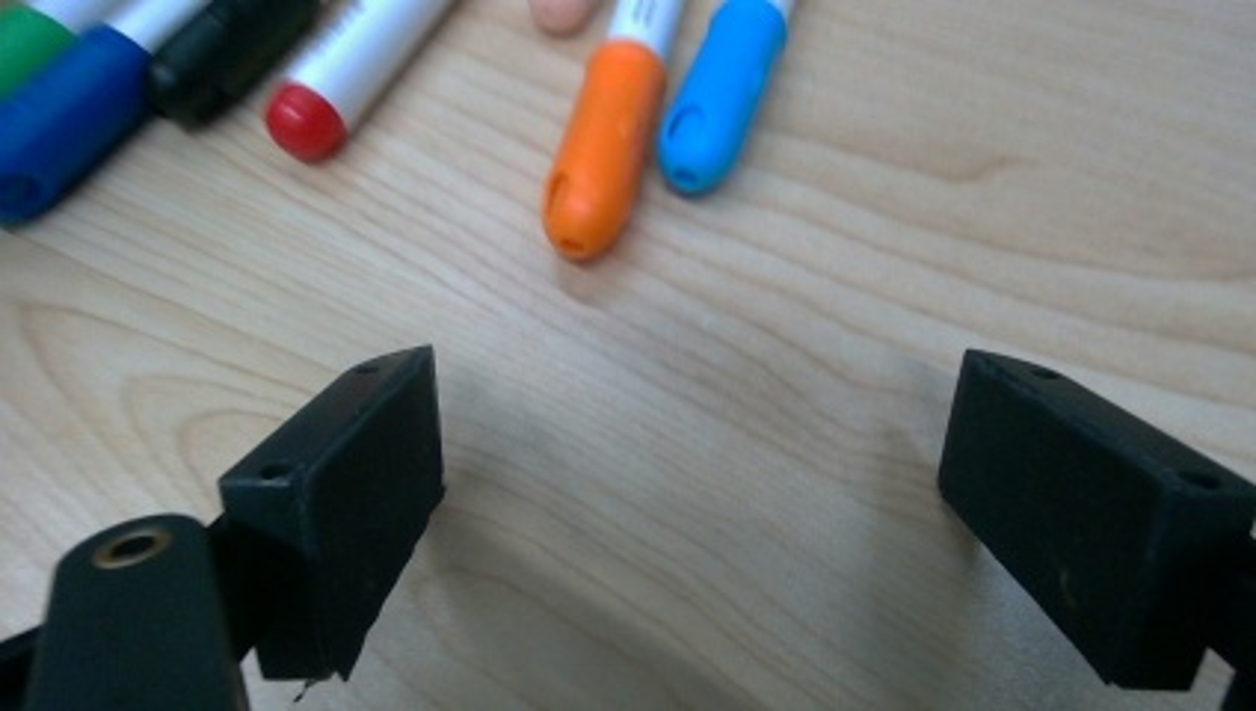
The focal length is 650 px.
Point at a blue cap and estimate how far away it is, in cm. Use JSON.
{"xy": [75, 111], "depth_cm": 13.1}
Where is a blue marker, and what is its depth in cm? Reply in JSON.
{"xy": [709, 122], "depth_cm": 12.2}
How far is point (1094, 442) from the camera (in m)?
0.065
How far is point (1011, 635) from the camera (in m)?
0.093
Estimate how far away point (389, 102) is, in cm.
14.8
